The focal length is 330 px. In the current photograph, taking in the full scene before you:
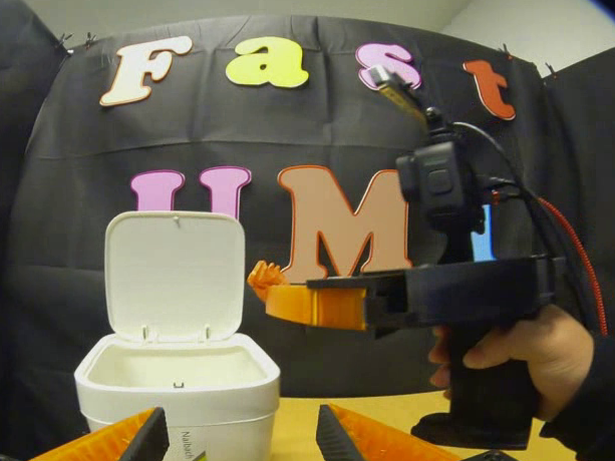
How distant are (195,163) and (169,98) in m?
0.259

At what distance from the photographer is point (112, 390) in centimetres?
19.1

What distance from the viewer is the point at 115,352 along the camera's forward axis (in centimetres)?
32.3

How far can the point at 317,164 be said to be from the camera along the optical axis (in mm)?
733

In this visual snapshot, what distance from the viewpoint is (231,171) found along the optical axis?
705 mm

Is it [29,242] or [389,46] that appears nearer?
[29,242]

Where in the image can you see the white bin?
[178,428]

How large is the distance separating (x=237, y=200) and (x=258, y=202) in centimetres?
4.8

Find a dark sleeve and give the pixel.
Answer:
(614, 398)

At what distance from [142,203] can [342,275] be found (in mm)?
516

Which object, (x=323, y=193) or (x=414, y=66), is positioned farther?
(x=414, y=66)

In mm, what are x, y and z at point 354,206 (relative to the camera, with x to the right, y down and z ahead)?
(109, -62, 722)

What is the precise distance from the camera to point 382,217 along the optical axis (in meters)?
0.726

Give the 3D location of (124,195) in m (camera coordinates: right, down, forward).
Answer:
(-0.451, -0.110, 0.698)

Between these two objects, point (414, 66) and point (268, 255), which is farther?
point (414, 66)

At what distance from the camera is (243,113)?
0.748 meters

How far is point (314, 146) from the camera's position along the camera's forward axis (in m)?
0.742

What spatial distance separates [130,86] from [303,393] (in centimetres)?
109.0

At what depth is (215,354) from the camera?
0.392 m

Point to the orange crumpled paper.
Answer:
[263, 276]
